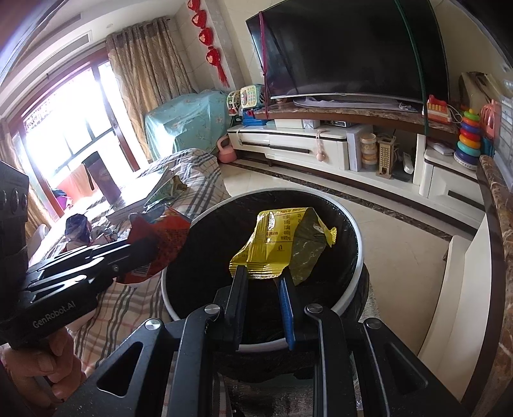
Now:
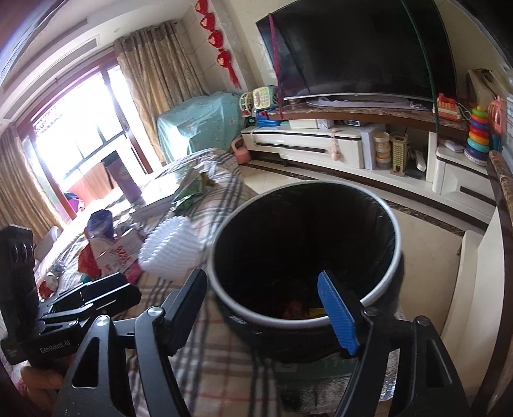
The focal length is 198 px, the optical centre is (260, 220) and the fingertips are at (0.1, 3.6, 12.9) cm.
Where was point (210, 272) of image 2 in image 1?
[161, 284]
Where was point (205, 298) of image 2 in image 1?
[160, 309]
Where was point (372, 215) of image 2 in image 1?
[339, 225]
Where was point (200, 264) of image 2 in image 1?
[160, 272]
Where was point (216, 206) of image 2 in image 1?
[184, 211]
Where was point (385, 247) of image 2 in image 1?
[351, 258]
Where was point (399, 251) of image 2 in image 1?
[360, 263]
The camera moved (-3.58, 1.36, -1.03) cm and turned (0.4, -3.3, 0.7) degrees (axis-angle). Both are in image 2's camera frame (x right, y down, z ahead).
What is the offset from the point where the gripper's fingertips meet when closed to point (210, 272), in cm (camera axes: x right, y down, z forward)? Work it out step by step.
Match in image 1: (161, 284)
Lens distortion: too large to triangulate
Depth ≈ 18.3 cm
Right of the camera ≈ -4.9 cm
Down from the camera ≈ 5.1 cm
Offset = (right, down, depth) - fingertips = (-4.9, 5.1, 18.3) - (0.1, 3.6, 12.9) = (-5.0, 1.5, 5.4) cm
Between the fingers? no
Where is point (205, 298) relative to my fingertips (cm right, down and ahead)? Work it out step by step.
Match in image 1: (160, 309)
Lens distortion: too large to triangulate
Depth ≈ 19.2 cm
Right of the camera ≈ -5.8 cm
Down from the camera ≈ 8.3 cm
Offset = (right, down, depth) - fingertips = (-5.8, 8.3, 19.2) - (0.1, 3.6, 12.9) = (-5.9, 4.7, 6.3) cm
Between the fingers? no
